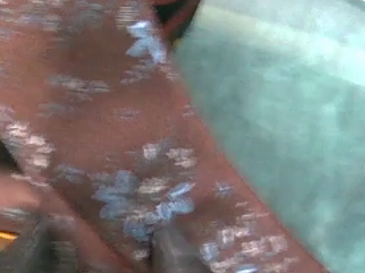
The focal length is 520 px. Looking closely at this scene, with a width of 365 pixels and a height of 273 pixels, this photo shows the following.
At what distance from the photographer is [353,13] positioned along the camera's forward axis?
186mm

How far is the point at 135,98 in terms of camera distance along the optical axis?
129mm

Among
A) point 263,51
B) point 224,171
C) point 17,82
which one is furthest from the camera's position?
point 263,51

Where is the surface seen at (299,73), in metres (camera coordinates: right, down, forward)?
(0.040, -0.022, 0.188)

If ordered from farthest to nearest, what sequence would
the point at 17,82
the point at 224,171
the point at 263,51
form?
1. the point at 263,51
2. the point at 224,171
3. the point at 17,82

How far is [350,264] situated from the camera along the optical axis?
0.20 metres

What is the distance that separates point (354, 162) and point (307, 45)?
0.148ft

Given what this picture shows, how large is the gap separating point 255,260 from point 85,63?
7.3 centimetres

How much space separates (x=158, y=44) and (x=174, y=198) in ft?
0.13

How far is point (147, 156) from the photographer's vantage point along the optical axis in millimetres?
133

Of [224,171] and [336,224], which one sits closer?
[224,171]

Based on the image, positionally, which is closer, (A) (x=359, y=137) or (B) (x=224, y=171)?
(B) (x=224, y=171)

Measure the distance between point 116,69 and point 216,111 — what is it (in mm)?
66

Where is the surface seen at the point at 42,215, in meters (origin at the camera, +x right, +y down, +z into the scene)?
(-0.037, 0.021, 0.135)

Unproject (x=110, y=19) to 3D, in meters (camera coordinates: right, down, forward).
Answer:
(-0.017, -0.027, 0.123)

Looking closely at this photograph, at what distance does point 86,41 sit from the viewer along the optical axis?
122mm

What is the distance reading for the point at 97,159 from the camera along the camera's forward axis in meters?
0.13

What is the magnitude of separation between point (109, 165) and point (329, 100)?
0.307 feet

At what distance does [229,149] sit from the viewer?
0.19 metres

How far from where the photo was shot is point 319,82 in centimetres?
18.8

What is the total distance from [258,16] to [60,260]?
0.10 meters

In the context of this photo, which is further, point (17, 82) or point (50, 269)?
point (50, 269)

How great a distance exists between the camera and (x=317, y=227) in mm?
195
